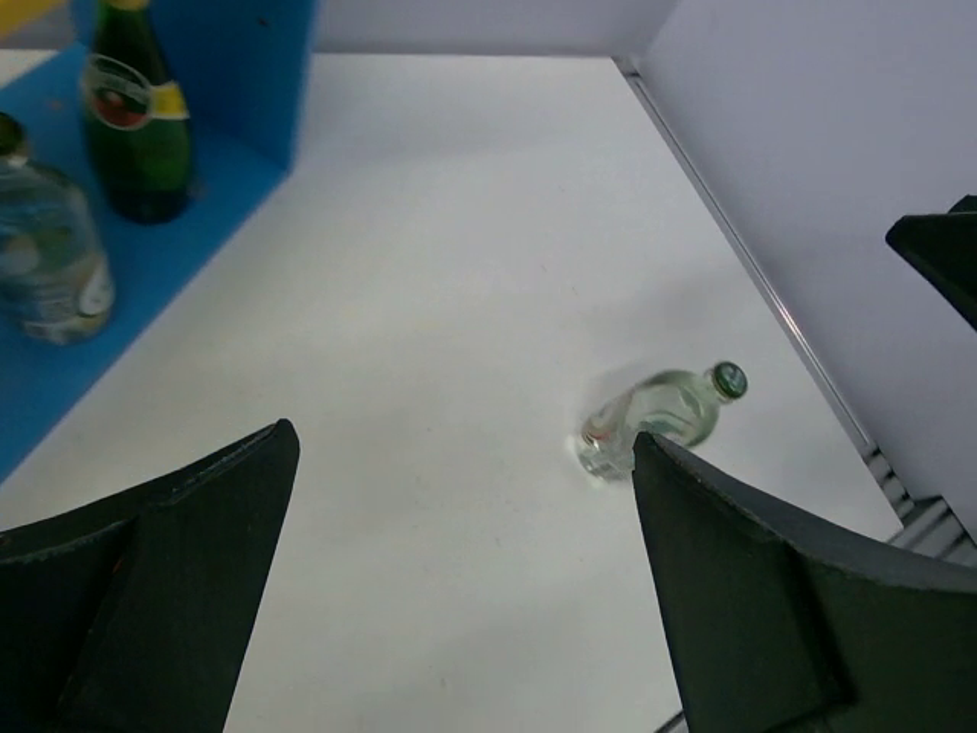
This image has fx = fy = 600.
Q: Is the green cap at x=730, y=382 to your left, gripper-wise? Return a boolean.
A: false
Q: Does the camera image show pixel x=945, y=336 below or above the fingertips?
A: In the camera image, pixel x=945, y=336 is above the fingertips.
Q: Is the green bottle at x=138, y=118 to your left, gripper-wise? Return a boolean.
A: true
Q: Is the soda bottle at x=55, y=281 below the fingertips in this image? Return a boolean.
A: False.
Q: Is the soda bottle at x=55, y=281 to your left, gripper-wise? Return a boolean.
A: true
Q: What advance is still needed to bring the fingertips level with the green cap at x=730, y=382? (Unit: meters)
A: About 0.168 meters along the axis.
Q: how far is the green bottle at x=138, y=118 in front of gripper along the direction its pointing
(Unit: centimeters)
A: Looks like 27.3 centimeters.
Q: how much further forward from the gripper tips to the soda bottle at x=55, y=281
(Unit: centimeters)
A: Roughly 16.5 centimeters ahead of the tips.
